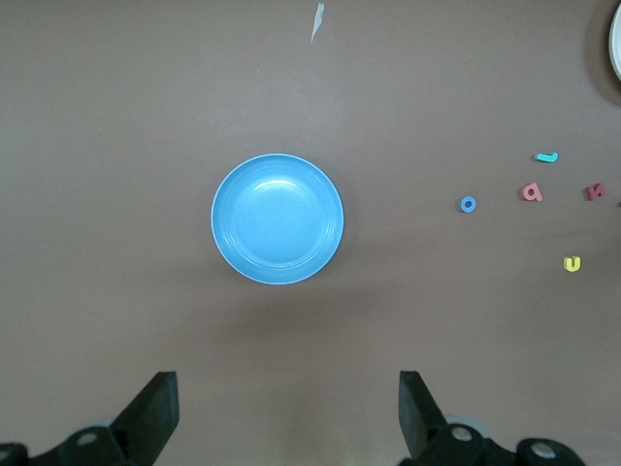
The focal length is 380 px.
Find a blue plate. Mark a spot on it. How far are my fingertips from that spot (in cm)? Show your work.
Where the fingertips would meet: pixel (289, 379), depth ≈ 16.4 cm
Blue plate: pixel (278, 218), depth ≈ 57.6 cm
Ahead = object depth - fingertip depth = 57.6 - 16.4 = 41.2 cm
Right of the fingertips ≈ -4.2 cm
Down from the fingertips ≈ -9.0 cm
Straight-line distance = sqrt(ahead^2 + right^2 + down^2) = sqrt(41.2^2 + (-4.2)^2 + (-9.0)^2) = 42.4 cm
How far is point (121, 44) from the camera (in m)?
0.528
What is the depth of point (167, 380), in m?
0.140
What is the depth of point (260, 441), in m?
0.643
